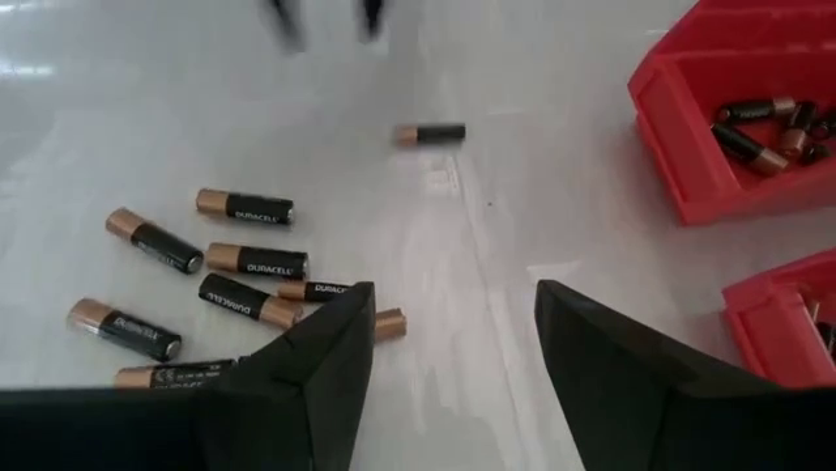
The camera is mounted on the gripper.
Fingertips to the red tray @ (747, 47), what's the distance? Say it as you would aloud.
Twenty-five centimetres.
What's the left-right separation from the fingertips to the small battery @ (120, 327)? Say it as you would aloud.
Left fourteen centimetres.
How far must I push the gripper forward so the fingertips line up with the small battery @ (120, 327)? Say it as you would aloud.
Seven centimetres.
If I want the jaws centered on the small battery @ (120, 327) vertically in the wrist view, how far up or down do I go? Say it as you would aloud.
Down five centimetres.
